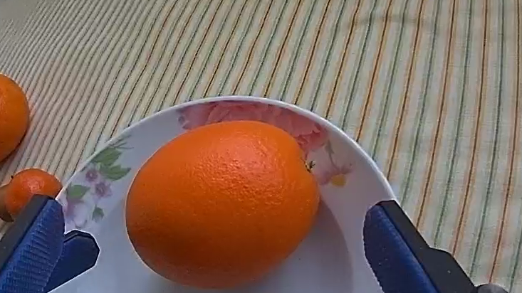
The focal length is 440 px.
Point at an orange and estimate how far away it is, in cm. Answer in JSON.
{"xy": [224, 200], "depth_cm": 14.2}
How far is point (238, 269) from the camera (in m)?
0.14
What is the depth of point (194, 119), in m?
0.21
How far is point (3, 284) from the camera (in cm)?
7.5
